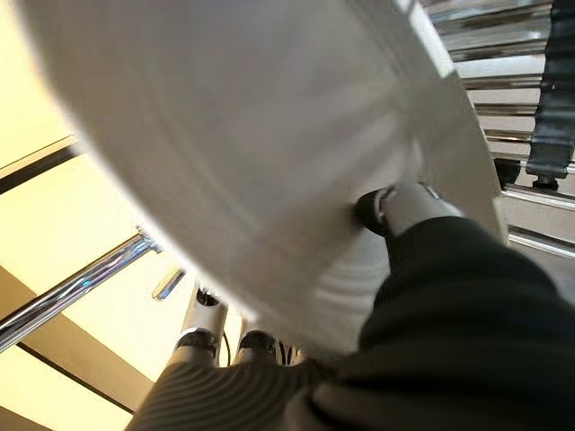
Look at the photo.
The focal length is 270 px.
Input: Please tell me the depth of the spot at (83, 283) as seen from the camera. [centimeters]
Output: ~26 centimeters
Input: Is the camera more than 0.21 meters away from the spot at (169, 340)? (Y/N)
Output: Y
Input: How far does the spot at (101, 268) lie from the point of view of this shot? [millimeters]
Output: ~270 millimeters
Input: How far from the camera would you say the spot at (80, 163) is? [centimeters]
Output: ~31 centimeters
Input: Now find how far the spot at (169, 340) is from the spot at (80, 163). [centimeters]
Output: ~32 centimeters
